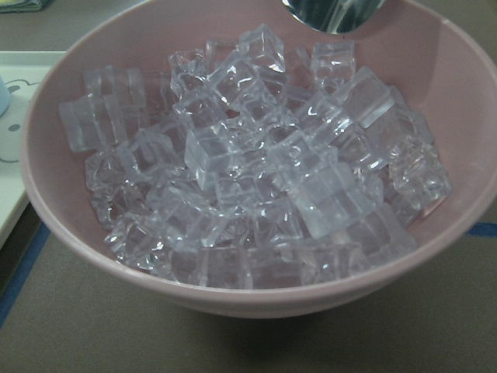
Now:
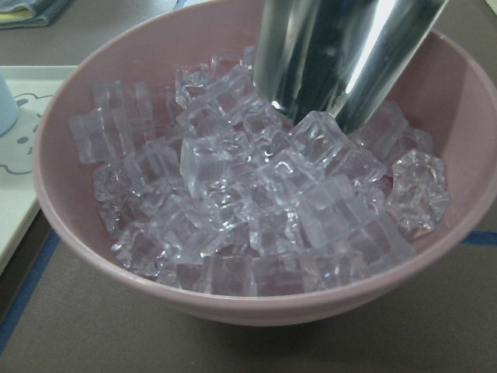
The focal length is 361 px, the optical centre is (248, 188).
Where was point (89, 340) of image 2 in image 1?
[82, 331]
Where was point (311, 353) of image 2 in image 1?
[307, 344]
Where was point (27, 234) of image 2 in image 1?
[19, 223]
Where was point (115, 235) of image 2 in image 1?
[107, 225]
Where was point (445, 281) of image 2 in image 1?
[444, 272]
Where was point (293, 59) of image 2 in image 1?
moved
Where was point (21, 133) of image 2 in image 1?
[12, 120]
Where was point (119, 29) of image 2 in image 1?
[114, 13]
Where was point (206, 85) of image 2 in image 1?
[203, 72]
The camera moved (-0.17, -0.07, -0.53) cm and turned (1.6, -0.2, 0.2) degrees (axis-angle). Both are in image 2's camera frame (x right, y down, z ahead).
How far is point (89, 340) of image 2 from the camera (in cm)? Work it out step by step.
In image 1: (82, 331)
Lens distortion: small
Corrected for the turn = (82, 331) rotated by (-1.6, 0.2, -0.2) degrees = (82, 343)
Shift in x = 82 - 89 = -7 px, too small to triangulate
Depth by eye ≈ 19.6 cm
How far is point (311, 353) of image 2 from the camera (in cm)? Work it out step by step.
In image 1: (307, 344)
Lens distortion: small
Corrected for the turn = (307, 344) rotated by (-1.6, 0.2, -0.2) degrees = (310, 356)
Shift in y = 356 - 353 = 3 px, too small to triangulate
Depth by eye ≈ 18.3 cm
